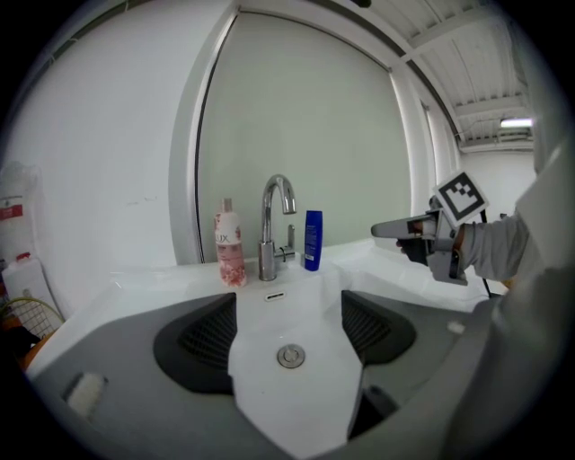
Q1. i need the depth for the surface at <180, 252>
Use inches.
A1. ~13.2 inches.

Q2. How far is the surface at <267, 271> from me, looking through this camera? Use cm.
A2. ~34.0 centimeters.

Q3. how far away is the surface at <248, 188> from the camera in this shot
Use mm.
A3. ~511 millimeters.

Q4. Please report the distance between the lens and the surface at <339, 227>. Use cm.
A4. ~68.9 centimeters.

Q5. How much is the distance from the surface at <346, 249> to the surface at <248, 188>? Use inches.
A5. ~18.1 inches.

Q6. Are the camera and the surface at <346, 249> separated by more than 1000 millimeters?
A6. No.

